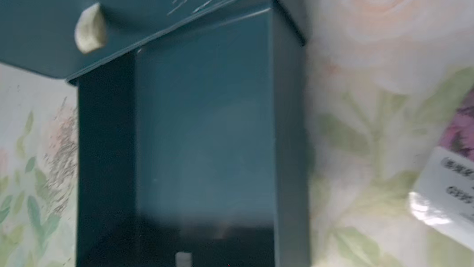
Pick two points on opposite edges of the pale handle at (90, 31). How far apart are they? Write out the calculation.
Actual size ≈ 2.2 cm
Opposite edges: (84, 10), (95, 49)
Size in the image = √((95 - 84)² + (49 - 10)²) = 41 px
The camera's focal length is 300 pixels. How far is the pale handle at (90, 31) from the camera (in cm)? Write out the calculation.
Depth = focal length × actual size / size in the image = 300 × 2.2 / 41 = 16.1 cm
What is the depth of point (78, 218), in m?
0.247
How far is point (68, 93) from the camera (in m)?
0.373
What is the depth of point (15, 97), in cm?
42.8
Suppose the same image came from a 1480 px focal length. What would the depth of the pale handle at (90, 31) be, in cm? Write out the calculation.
Depth = focal length × actual size / size in the image = 1480 × 2.2 / 41 = 79.4 cm
